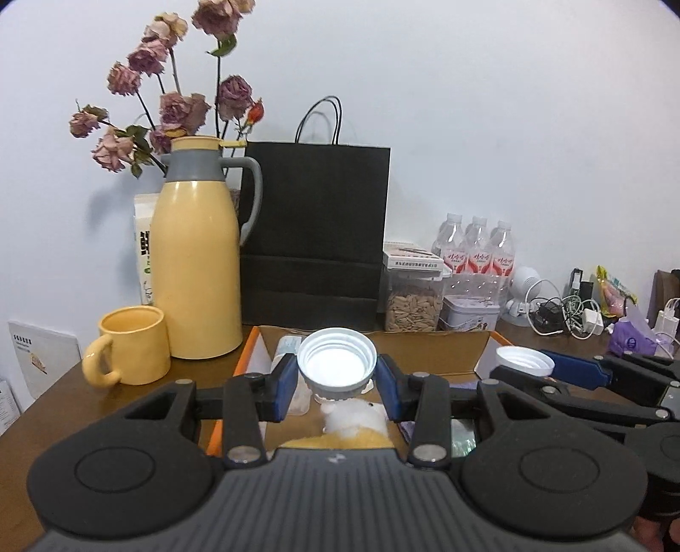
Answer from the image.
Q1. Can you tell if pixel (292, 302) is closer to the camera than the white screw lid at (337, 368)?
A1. No

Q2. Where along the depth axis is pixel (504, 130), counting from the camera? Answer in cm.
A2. That's 59 centimeters.

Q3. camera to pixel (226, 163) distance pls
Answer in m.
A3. About 0.41 meters.

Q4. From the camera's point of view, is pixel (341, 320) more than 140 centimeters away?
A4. No

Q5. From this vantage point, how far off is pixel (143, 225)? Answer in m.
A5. 0.44 meters from the camera.

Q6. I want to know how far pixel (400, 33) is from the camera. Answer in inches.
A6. 21 inches, roughly.

